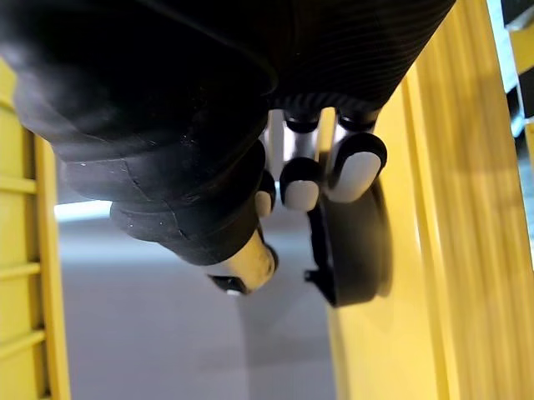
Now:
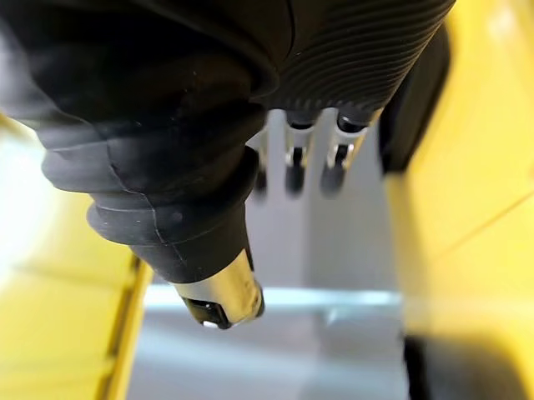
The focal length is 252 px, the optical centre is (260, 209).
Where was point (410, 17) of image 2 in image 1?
on the gripper
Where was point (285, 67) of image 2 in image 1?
on the gripper
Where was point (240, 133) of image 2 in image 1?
on the gripper
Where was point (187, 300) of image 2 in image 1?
on the gripper
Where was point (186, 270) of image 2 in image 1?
on the gripper
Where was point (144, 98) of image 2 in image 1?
on the gripper
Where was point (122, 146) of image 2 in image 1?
on the gripper
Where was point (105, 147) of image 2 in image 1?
on the gripper
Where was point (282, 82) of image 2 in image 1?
on the gripper
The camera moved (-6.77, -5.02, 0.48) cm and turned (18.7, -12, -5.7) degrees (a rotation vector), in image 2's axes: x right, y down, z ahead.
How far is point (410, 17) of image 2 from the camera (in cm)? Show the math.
Same point in image 1: it moves with the camera, so can't triangulate
Estimated depth ≈ 6.0 cm
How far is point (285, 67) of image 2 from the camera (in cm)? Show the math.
Same point in image 1: it moves with the camera, so can't triangulate
Estimated depth ≈ 6.9 cm
